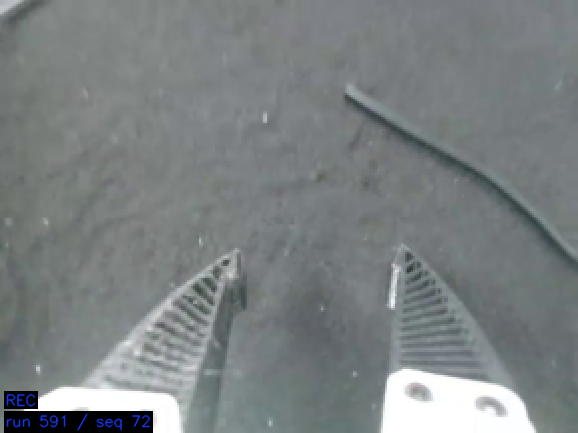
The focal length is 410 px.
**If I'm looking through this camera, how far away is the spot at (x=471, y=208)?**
16.2 centimeters.

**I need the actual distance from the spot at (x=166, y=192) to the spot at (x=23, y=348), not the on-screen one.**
7.3 centimeters.

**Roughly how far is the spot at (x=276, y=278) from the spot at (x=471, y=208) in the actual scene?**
8.1 centimeters.

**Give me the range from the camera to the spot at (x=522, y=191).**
16.4 centimeters.

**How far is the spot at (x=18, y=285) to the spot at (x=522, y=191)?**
19.5 centimeters.

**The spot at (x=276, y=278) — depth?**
15.2 centimeters.

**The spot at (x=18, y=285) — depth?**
15.0 centimeters.

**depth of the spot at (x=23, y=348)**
14.3 centimeters.

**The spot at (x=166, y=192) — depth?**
16.2 centimeters.

